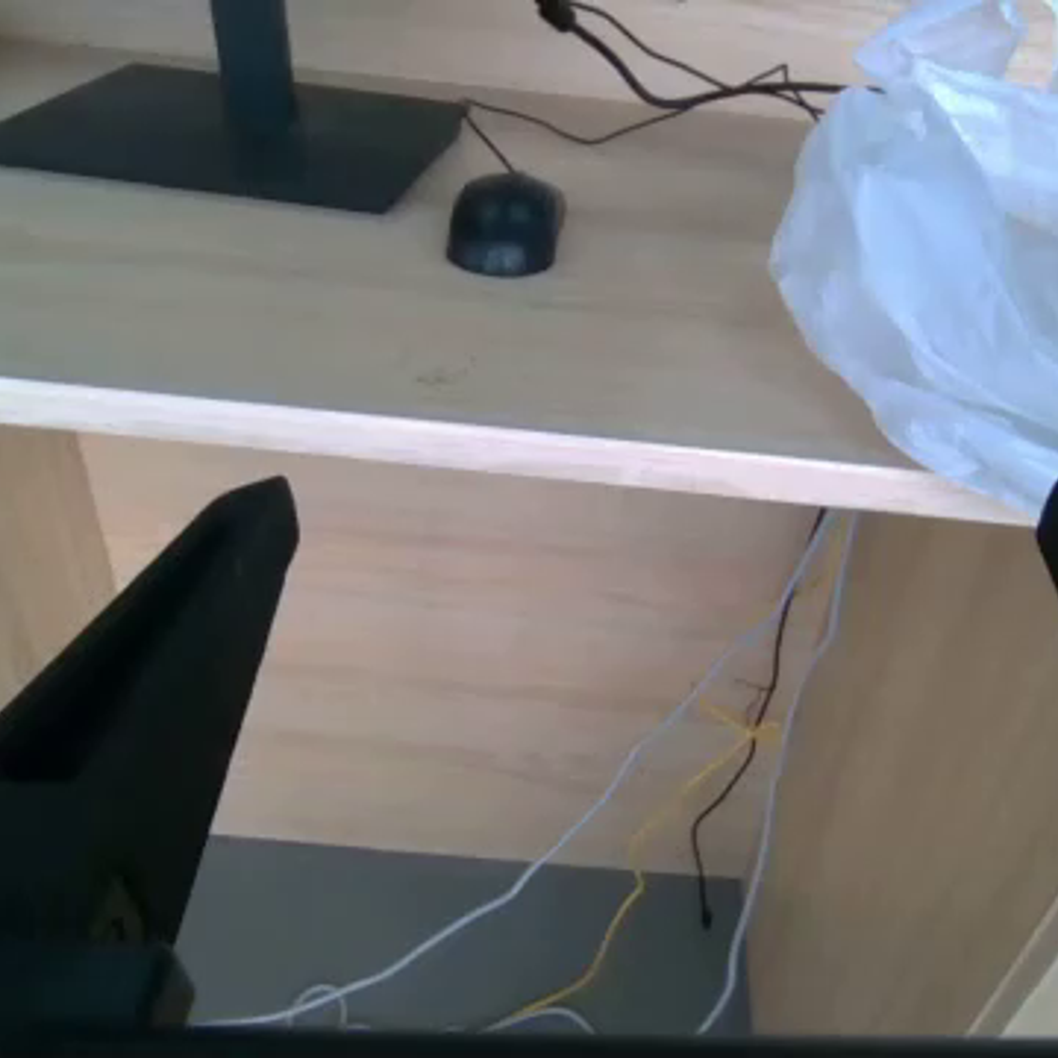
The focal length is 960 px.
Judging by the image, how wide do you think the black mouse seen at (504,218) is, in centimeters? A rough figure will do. About 5 centimeters across.
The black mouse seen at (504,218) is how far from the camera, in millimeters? The depth is 412 millimeters.
